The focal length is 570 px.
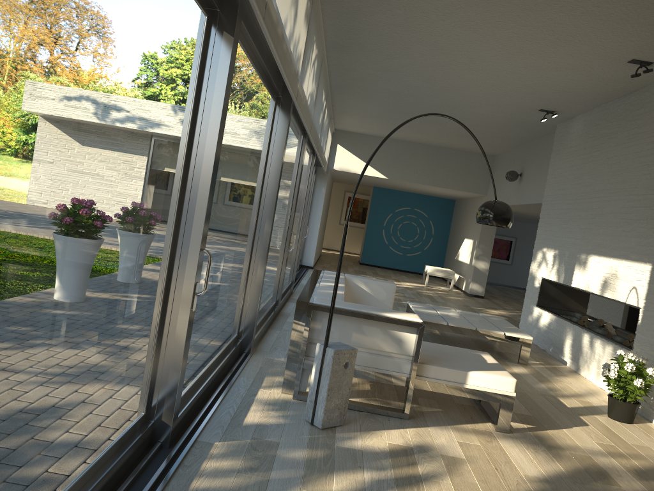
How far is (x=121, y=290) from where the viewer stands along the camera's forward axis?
2.15 m

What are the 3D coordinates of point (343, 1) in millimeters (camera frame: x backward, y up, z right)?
(-4836, 2018, 145)

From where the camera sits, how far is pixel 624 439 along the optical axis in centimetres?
409

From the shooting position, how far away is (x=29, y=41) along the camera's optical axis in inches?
51.7

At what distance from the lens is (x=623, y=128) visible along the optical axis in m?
6.05

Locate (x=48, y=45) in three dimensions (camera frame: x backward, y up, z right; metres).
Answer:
(-1.39, 0.47, -0.68)

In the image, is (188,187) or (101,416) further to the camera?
(188,187)

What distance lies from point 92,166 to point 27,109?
1.31 feet

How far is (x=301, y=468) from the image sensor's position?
9.06 feet

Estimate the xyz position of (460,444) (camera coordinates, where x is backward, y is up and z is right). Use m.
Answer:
(-3.45, -1.25, 0.81)

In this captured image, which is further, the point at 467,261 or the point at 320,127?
the point at 467,261

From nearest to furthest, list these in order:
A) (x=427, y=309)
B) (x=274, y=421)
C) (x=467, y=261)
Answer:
(x=274, y=421)
(x=427, y=309)
(x=467, y=261)

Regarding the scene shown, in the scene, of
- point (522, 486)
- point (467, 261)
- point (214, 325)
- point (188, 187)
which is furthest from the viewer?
point (467, 261)

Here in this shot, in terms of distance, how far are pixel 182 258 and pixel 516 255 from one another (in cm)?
1527

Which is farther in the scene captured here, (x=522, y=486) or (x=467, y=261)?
(x=467, y=261)

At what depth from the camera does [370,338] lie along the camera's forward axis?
3785mm

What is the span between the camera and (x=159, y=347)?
2748 millimetres

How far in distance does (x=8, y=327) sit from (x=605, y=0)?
421 cm

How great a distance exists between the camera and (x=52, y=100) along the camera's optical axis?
1.45 metres

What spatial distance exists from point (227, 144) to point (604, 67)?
13.3 ft

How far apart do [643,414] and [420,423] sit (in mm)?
2362

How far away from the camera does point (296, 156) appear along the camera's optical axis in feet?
19.7

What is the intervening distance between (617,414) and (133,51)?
175 inches
